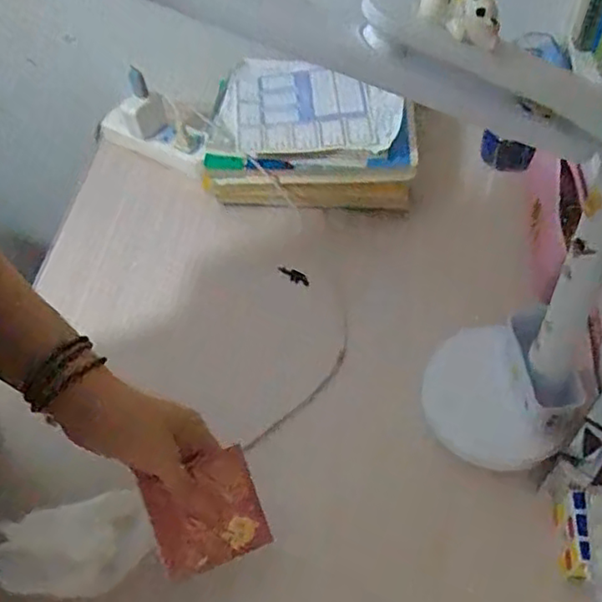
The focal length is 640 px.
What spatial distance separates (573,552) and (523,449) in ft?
0.32

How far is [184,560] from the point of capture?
0.48 meters

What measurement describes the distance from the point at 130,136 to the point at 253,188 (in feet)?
0.67

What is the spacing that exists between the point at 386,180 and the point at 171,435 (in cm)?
37.7

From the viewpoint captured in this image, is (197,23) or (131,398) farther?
(197,23)

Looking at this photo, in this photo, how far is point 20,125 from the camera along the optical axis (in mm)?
917

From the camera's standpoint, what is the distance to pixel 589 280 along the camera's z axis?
1.796ft

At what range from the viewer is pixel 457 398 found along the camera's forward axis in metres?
0.61

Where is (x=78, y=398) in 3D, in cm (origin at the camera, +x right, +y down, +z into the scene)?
(-15.6, 6.9, 45.7)

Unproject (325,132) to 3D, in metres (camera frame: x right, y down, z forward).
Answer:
(0.027, -0.184, 0.704)

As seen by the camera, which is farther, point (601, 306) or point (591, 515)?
point (601, 306)

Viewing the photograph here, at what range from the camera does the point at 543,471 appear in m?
0.54

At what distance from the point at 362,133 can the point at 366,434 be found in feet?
1.05

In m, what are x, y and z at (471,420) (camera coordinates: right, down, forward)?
(0.157, 0.110, 0.588)

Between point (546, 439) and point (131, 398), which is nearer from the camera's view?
point (131, 398)

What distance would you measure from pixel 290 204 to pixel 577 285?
1.052ft

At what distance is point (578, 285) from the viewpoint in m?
0.56

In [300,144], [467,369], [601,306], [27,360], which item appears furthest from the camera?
[300,144]

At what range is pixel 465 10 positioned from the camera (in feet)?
1.00

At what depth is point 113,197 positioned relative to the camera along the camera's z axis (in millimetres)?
815

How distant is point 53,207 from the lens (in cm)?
98.0

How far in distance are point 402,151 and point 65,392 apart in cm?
42.5

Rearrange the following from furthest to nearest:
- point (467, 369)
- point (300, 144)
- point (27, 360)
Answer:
1. point (300, 144)
2. point (467, 369)
3. point (27, 360)
